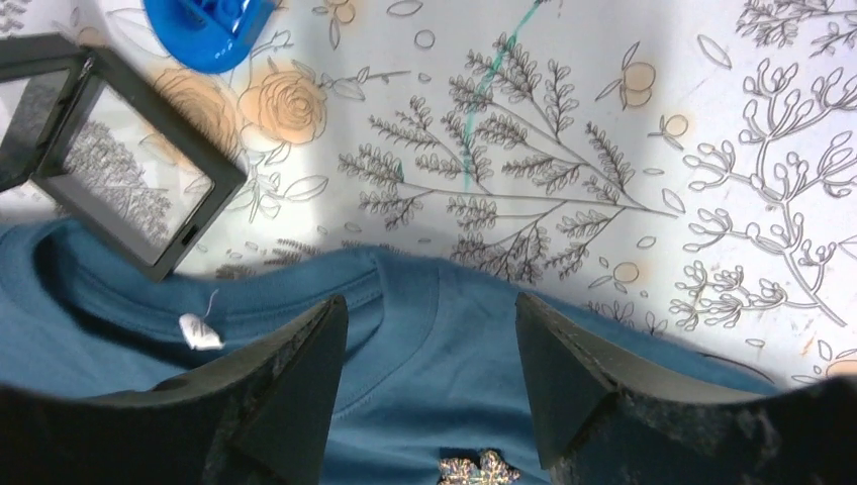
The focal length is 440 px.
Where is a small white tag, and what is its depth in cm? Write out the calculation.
Position in the image: (200, 335)
Endpoints: (180, 317), (211, 349)
Span in the image = √((211 - 180)² + (349 - 317)²) = 45 px
True span ≈ 1.8 cm
Distance from the camera = focal length · true span / span in the image = 440 · 1.8 / 45 = 17.6 cm
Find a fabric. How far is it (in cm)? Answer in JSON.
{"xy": [433, 404], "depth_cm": 20.2}
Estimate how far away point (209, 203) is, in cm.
17.4
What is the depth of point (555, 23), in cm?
13.5
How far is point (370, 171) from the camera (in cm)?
16.4
